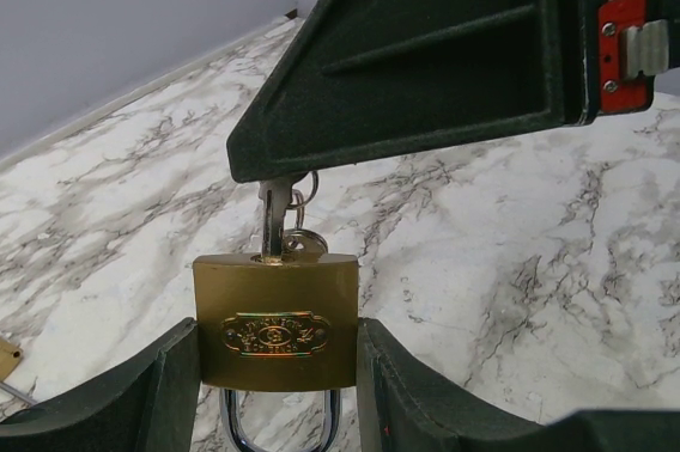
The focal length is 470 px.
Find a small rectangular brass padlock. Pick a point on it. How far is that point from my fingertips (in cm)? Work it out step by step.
Where the fingertips would meet: pixel (278, 330), depth ≈ 14.9 cm
Small rectangular brass padlock: pixel (277, 319), depth ≈ 13.2 cm
Ahead = object depth - fingertip depth = 13.2 - 14.9 = -1.7 cm
Right of the fingertips ≈ 0.0 cm
Down from the fingertips ≈ -0.5 cm
Distance = sqrt(ahead^2 + right^2 + down^2) = sqrt((-1.7)^2 + 0.0^2 + (-0.5)^2) = 1.8 cm
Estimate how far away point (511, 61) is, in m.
0.106
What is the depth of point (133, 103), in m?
0.584
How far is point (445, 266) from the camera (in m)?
0.346
